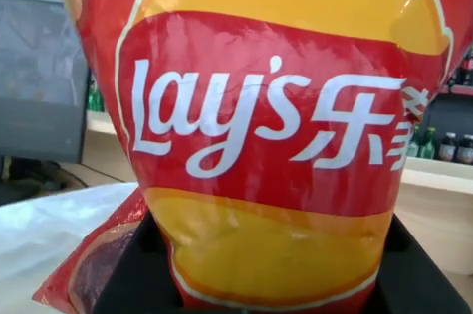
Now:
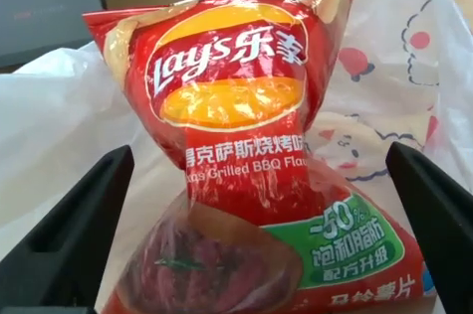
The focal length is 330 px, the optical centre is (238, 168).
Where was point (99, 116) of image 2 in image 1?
[31, 248]
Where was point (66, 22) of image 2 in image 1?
[50, 138]
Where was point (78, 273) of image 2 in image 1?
on the gripper
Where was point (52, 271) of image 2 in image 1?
on the gripper
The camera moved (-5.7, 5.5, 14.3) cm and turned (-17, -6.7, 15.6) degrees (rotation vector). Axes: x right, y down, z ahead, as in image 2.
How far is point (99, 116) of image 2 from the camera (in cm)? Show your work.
In image 1: (31, 248)
Lens distortion: small
Without the rotation = (31, 248) rotated by (17, 6.7, -15.6) degrees = (102, 190)
Disparity in y = 190 - 116 = 74 px
Pixels from centre = 190 - 168 = 22 px
Depth = (focal length * move down - pixels from centre * move ahead) / disparity = (330 * 5.5 - 22 * 14.3) / 74 = (1815 - 314.6) / 74 = 1500.4 / 74 = 20.3 cm
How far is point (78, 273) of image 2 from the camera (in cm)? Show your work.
In image 1: it moves with the camera, so can't triangulate
Depth: about 7.8 cm
